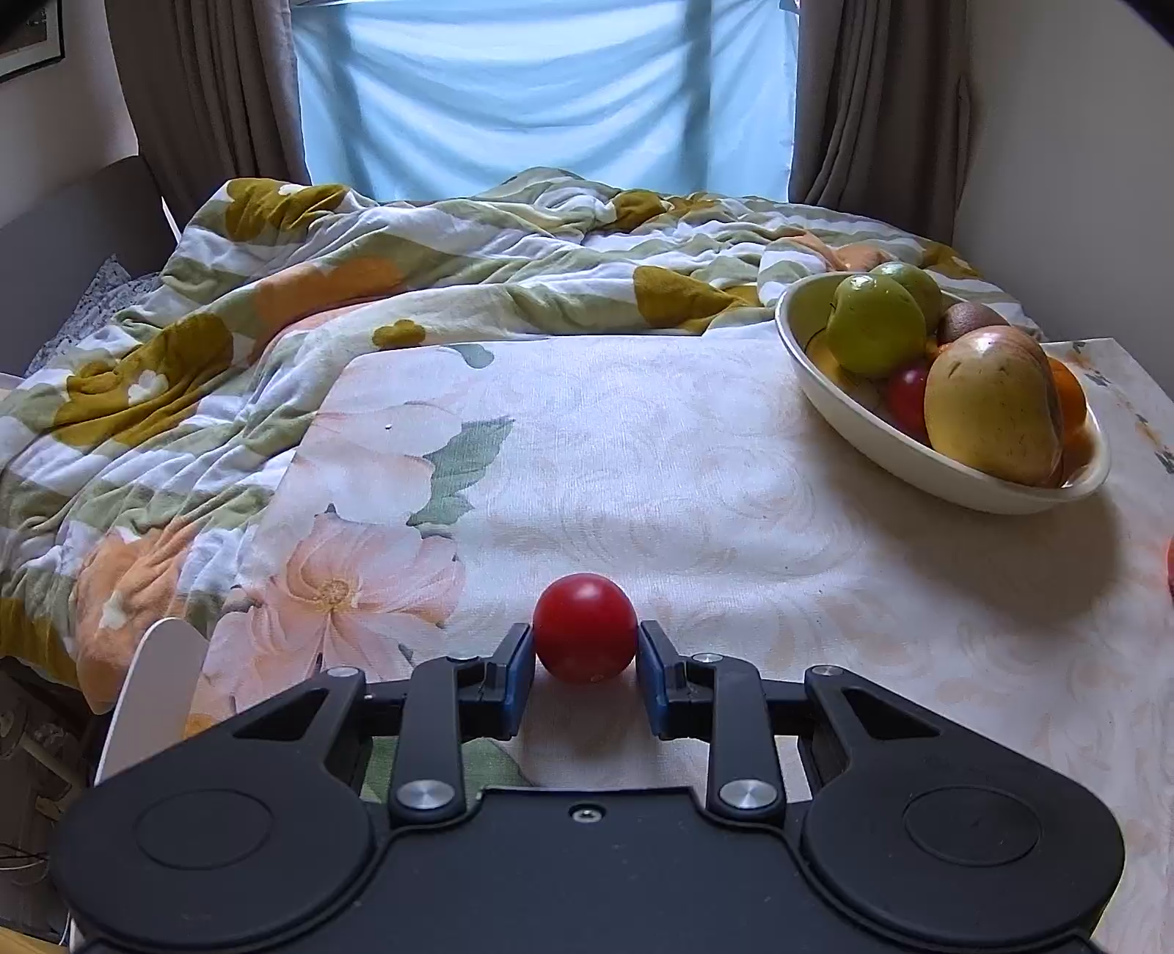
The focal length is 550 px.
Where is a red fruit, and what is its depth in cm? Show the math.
Pixel: (585, 621)
Edges: (585, 573), (585, 682)
Size in the image = 682 - 573 = 109 px
Physical size ≈ 2.9 cm
Distance from the camera = focal length * physical size / size in the image = 550 * 2.9 / 109 = 14.6 cm
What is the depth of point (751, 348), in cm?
27.9
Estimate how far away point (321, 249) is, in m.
0.689
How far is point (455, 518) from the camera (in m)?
0.200
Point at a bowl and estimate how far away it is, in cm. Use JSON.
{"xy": [800, 316], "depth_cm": 25.9}
